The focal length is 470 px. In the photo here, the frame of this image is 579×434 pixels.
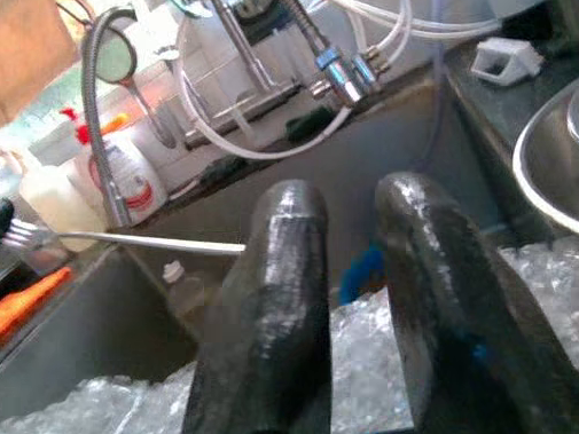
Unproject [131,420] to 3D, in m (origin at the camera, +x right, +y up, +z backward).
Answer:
(-0.068, -0.088, -0.199)

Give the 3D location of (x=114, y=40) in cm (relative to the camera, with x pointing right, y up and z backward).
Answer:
(-24.2, 24.4, -63.0)

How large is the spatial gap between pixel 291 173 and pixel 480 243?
0.518m

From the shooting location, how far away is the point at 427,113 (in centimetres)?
51.6

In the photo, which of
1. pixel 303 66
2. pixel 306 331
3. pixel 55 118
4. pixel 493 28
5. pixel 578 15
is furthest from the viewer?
pixel 55 118

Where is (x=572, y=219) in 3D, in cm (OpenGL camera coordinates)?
(8.8, -0.1, -13.6)

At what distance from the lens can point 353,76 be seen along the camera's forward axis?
0.372 metres

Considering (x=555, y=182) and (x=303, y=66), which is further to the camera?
(x=303, y=66)

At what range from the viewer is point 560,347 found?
0.061 metres

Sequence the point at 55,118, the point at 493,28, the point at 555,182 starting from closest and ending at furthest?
the point at 555,182 → the point at 493,28 → the point at 55,118

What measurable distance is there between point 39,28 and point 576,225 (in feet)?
2.191

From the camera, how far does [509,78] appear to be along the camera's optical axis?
0.333 m

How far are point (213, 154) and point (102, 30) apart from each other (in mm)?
214

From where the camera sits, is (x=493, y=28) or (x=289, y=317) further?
(x=493, y=28)

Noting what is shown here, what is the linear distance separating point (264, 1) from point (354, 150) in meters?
0.218

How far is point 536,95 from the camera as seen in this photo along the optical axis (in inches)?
11.67

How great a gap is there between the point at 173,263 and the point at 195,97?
22.6cm

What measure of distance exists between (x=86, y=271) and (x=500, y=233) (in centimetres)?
53.6

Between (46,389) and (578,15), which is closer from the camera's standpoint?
(578,15)

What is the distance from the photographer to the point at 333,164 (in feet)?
1.862

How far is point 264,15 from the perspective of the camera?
0.565 m

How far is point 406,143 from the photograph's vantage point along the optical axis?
536 mm

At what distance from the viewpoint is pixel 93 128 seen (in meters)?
0.488
